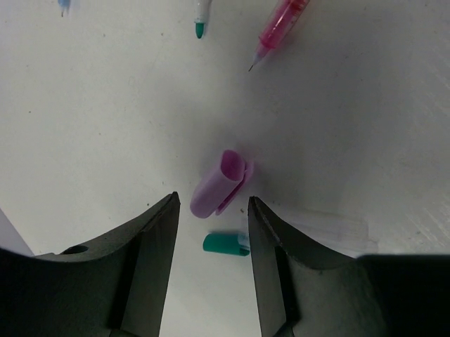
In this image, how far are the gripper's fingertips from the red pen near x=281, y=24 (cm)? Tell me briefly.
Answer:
About 9.1 centimetres straight-line.
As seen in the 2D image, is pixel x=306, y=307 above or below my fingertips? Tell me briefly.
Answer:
In the 2D image, pixel x=306, y=307 is below the fingertips.
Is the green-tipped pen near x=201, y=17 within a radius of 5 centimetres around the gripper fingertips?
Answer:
No
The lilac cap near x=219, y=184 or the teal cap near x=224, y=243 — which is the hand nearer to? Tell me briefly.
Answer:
Closest is the lilac cap.
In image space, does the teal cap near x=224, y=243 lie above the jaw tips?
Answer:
No.
